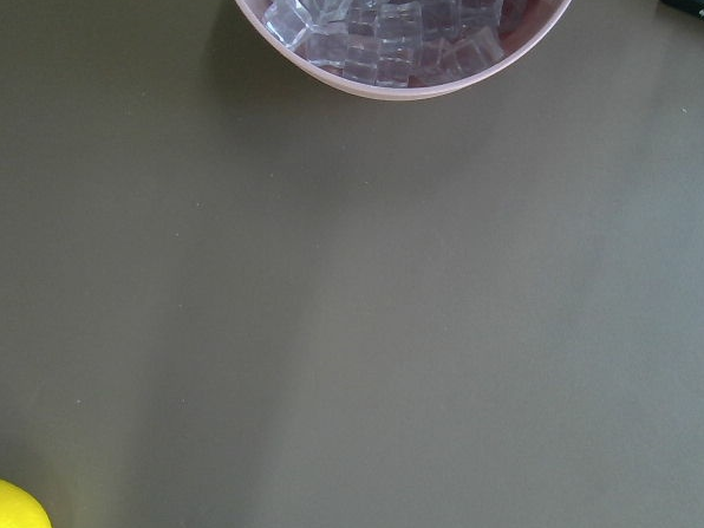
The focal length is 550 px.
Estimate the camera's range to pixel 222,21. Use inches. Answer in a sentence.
Looking through the camera, pixel 222,21 is about 14.5 inches away.
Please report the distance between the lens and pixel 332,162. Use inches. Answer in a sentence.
The camera is separated from pixel 332,162 by 14.5 inches.
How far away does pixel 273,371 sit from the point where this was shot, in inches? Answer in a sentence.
In this image, the depth of pixel 273,371 is roughly 14.6 inches.
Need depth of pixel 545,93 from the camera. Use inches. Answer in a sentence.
The scene depth at pixel 545,93 is 14.5 inches.
